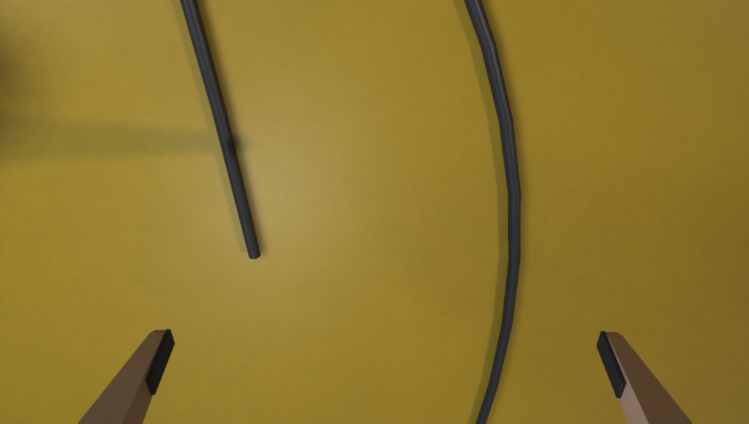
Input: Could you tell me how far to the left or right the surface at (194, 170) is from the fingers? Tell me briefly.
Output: 2.7 inches left, approximately.
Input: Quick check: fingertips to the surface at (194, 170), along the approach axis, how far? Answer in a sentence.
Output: The surface at (194, 170) is 3.4 inches ahead.
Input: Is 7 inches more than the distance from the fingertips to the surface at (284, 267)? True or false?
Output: true
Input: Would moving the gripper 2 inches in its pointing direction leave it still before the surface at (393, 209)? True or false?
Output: true
